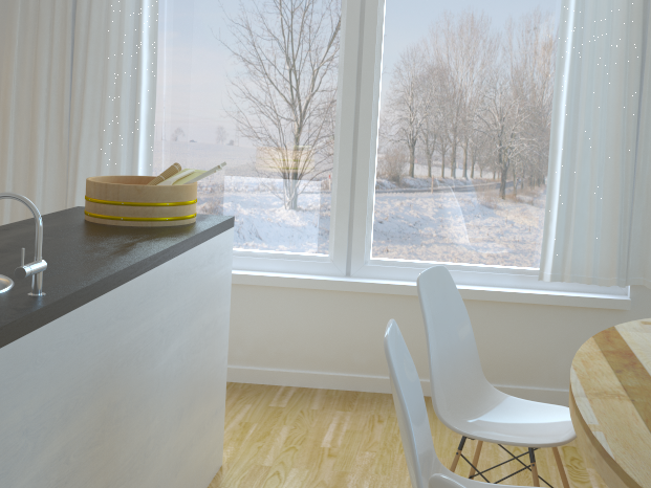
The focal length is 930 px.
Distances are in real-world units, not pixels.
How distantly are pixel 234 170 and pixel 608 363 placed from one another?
2563mm

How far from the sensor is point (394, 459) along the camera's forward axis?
3.77 metres

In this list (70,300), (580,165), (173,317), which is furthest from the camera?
(580,165)

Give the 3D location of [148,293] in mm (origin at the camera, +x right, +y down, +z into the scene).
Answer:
(-479, 132, 2605)

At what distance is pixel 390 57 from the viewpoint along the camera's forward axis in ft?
14.7

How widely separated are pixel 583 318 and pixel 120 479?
8.56ft

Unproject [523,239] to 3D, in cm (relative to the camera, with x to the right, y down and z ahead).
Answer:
(97, -2, 451)

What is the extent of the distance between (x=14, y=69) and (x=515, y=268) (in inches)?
103

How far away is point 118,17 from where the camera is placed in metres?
4.45

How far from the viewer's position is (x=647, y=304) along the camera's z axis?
4374 millimetres

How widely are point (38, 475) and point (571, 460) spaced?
243 cm

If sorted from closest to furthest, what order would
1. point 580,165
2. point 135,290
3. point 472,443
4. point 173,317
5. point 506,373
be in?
point 135,290, point 173,317, point 472,443, point 580,165, point 506,373

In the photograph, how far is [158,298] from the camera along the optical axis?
2704mm

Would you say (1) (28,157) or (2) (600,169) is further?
(1) (28,157)

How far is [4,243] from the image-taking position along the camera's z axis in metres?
2.70

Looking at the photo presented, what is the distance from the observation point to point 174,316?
9.43 ft

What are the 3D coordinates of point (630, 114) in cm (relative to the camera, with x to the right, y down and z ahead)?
(141, -59, 415)

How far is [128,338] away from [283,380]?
2250 mm

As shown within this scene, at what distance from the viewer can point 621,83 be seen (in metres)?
4.15

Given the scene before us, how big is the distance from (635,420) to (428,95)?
266 centimetres

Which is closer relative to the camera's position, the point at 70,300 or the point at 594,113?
the point at 70,300

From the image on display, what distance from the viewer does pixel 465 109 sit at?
4456 mm

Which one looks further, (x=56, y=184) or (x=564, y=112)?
(x=56, y=184)
